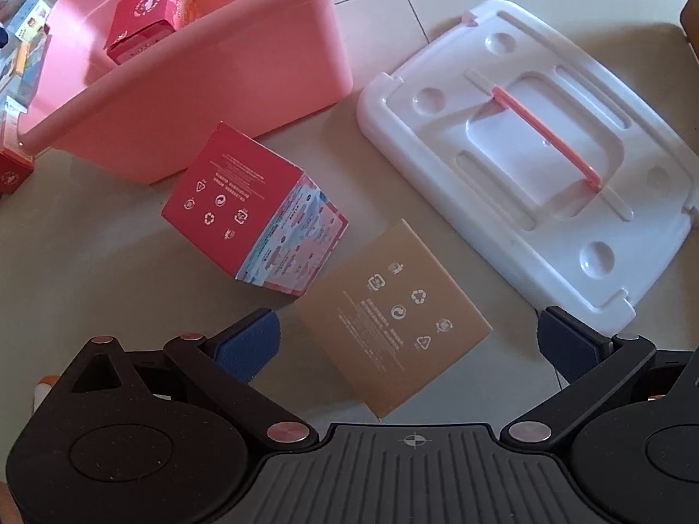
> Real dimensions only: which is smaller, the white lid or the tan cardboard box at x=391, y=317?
The tan cardboard box
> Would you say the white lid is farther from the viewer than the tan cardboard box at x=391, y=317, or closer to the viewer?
Farther
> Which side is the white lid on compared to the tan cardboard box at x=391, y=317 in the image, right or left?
Right
